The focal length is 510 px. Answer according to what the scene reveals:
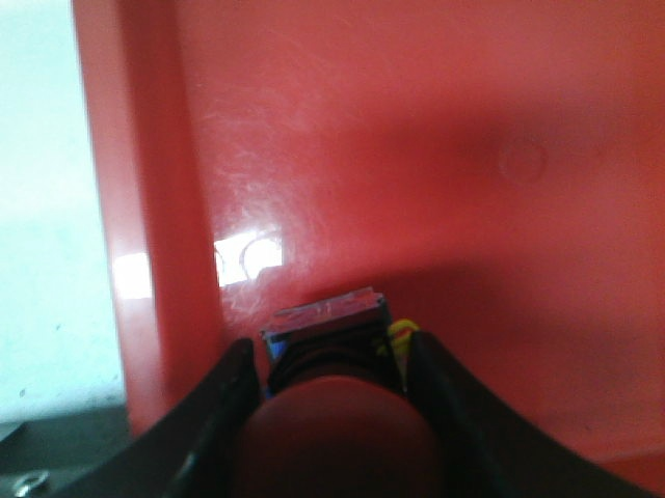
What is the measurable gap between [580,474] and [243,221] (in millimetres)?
131

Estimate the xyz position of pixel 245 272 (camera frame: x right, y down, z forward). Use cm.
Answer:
(-2.9, 1.2, 17.6)

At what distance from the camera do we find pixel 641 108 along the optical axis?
0.177 meters

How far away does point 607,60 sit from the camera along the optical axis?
0.579 feet

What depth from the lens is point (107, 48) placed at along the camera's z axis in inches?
5.77

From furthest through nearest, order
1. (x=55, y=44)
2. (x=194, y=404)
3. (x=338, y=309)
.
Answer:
1. (x=55, y=44)
2. (x=338, y=309)
3. (x=194, y=404)

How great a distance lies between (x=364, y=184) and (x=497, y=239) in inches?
1.97

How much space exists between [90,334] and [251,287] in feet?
0.192

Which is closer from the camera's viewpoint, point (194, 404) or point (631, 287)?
point (194, 404)

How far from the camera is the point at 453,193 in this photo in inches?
6.96

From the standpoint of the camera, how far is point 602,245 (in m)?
0.179

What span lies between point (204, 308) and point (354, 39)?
4.07 inches

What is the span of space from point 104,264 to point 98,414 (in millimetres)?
52

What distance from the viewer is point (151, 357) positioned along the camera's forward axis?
0.146 m

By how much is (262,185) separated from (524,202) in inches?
3.56

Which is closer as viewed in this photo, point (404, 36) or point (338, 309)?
point (338, 309)

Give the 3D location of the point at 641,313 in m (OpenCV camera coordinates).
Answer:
(0.109, 0.027, 0.180)

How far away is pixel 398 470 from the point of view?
7.8 centimetres

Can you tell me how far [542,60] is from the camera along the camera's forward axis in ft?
0.577

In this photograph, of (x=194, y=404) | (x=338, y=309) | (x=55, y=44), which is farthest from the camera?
(x=55, y=44)

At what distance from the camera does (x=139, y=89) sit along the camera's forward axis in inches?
6.01

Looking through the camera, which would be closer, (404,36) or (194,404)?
(194,404)

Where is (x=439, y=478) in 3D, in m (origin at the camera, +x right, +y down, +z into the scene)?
(0.017, 0.038, 0.082)
